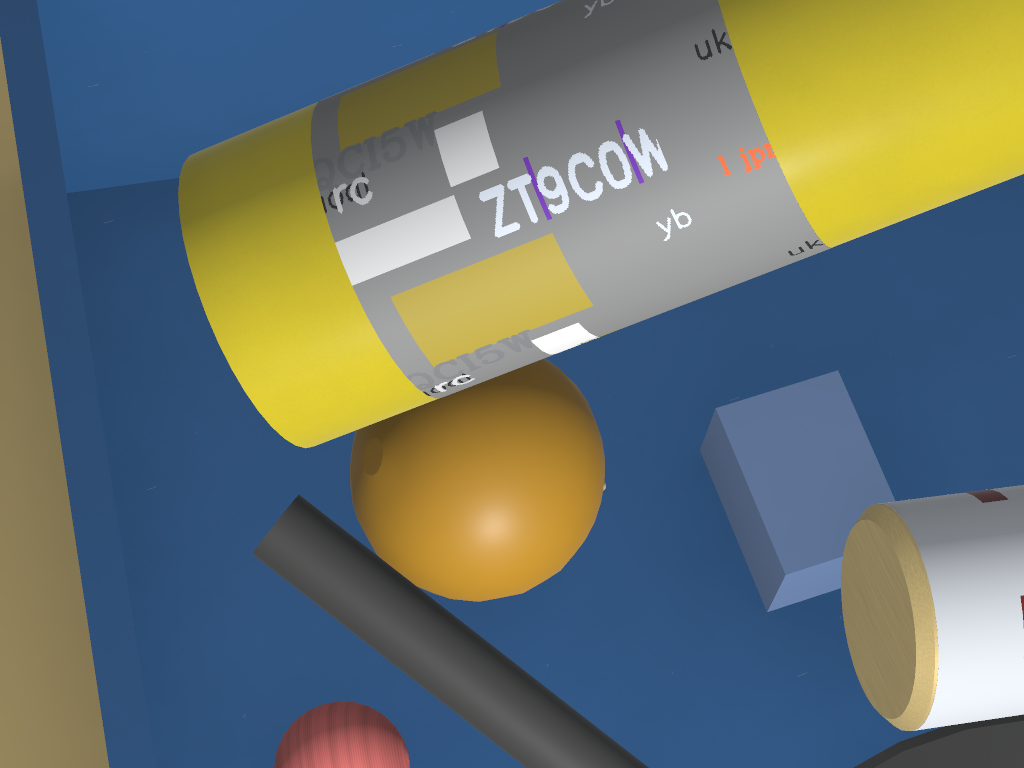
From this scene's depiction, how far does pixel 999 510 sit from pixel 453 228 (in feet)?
0.622

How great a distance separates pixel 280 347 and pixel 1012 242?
12.01 inches

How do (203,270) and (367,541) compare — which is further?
(367,541)

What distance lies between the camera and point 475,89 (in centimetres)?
75.4

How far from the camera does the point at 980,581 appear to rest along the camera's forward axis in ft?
2.666

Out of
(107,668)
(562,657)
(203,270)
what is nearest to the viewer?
(107,668)

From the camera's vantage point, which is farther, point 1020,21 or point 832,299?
point 832,299

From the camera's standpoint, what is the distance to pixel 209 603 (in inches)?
35.13

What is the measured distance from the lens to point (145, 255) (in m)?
0.937

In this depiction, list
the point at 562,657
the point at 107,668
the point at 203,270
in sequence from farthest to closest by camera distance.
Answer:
1. the point at 562,657
2. the point at 203,270
3. the point at 107,668

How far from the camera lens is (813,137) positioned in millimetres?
730

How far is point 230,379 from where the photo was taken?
92.3cm

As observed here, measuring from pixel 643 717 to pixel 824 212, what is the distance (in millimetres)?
209

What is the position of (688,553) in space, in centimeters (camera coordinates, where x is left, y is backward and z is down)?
(-5.5, -91.2, 5.3)

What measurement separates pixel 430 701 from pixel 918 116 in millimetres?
261

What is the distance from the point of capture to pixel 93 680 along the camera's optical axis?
0.882 metres

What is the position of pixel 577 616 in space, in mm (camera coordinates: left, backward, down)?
(-20, -900, 72)

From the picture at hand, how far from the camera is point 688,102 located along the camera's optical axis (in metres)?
0.733

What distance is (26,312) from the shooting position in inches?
36.59

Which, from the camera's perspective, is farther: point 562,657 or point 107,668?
point 562,657

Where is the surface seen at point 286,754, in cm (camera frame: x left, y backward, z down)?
(6.5, -84.3, 10.8)

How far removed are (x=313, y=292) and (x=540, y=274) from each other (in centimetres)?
6.0

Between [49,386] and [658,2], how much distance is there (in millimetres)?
273
